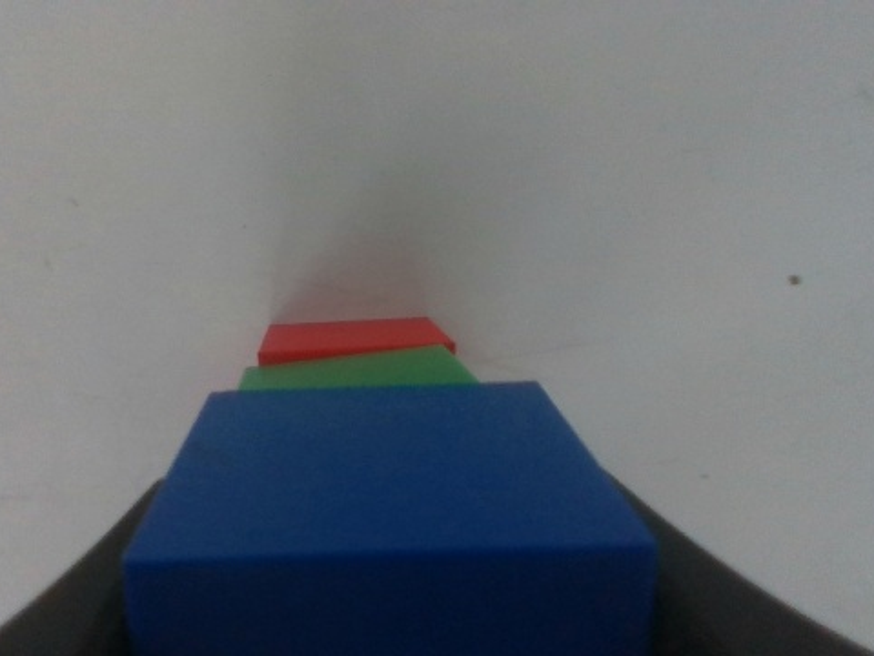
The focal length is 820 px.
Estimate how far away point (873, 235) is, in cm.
26.8
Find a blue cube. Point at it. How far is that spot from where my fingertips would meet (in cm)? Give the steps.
Where the fingertips would meet: pixel (389, 543), depth ≈ 11.9 cm
Blue cube: pixel (388, 520), depth ≈ 10.6 cm
Ahead = object depth - fingertip depth = 10.6 - 11.9 = -1.3 cm
Right of the fingertips ≈ -0.1 cm
Down from the fingertips ≈ -0.6 cm
Straight-line distance = sqrt(ahead^2 + right^2 + down^2) = sqrt((-1.3)^2 + (-0.1)^2 + (-0.6)^2) = 1.4 cm
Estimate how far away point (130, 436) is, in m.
0.256
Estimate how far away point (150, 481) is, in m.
0.259
